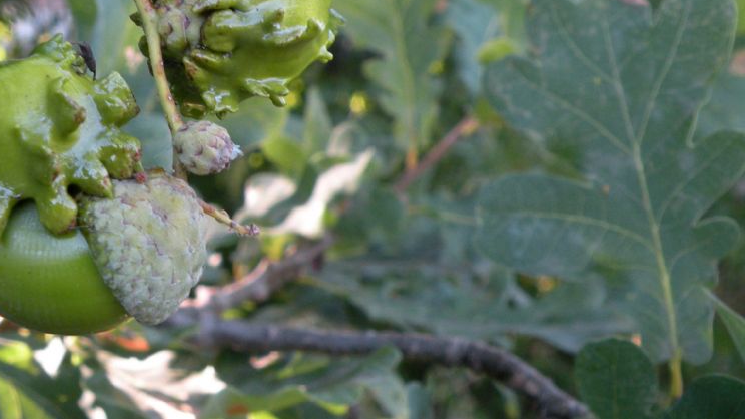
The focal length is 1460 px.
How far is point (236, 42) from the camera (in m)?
0.158
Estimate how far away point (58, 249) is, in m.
0.153
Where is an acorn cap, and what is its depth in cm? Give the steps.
Position in the image: (147, 243)
Edge pixels: (137, 181), (159, 323)
Apparent size = sqrt((159 - 137)^2 + (323 - 181)^2) = 144 px
Real size: about 1.5 cm
Distance from the camera = focal length * real size / apparent size = 1460 * 1.5 / 144 = 15.2 cm
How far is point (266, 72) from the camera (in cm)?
16.2
